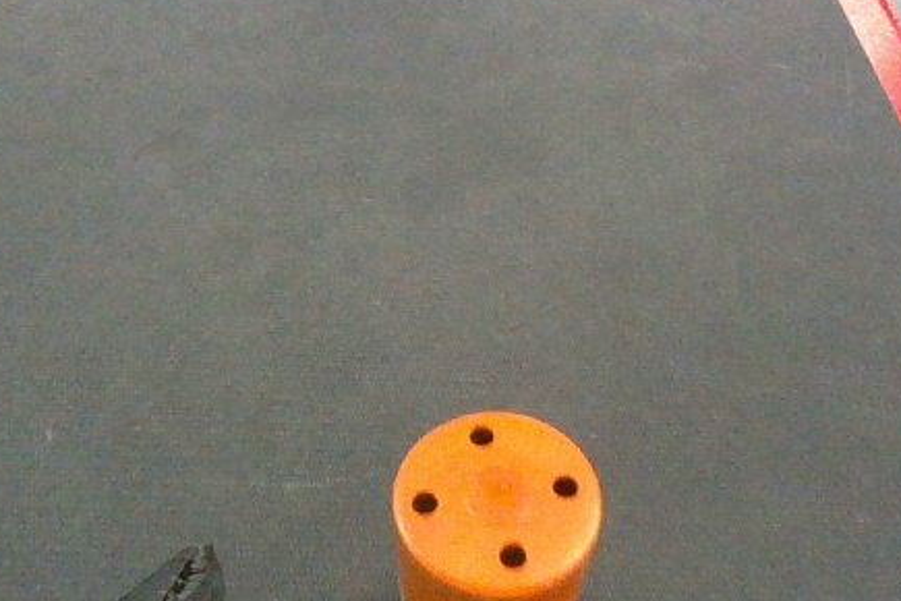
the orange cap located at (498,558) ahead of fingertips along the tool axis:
5.3cm.
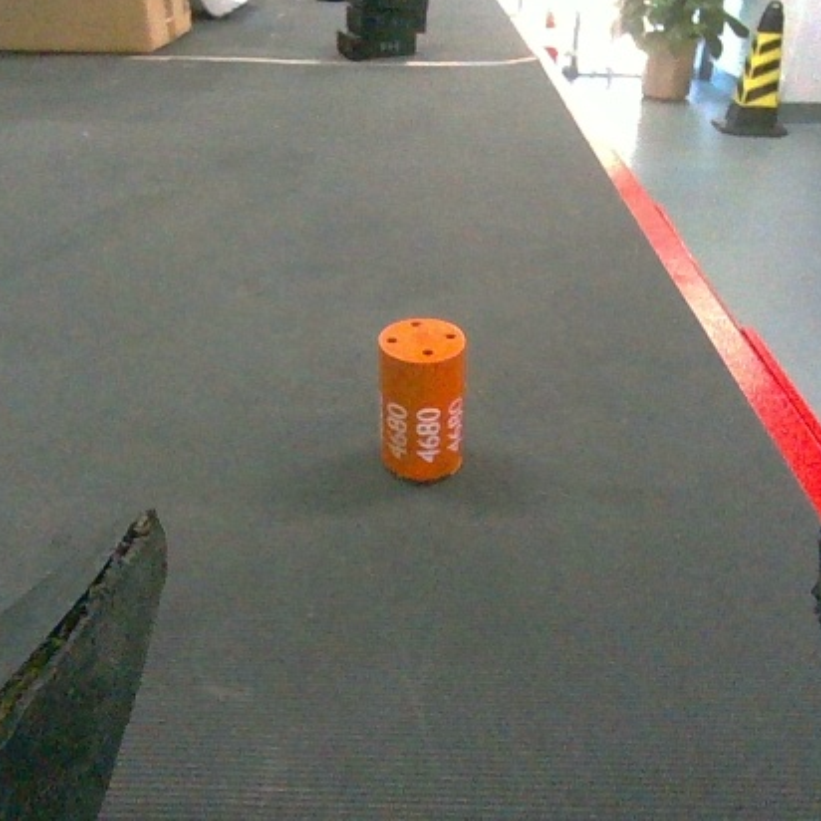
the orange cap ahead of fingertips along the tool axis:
26.5cm.
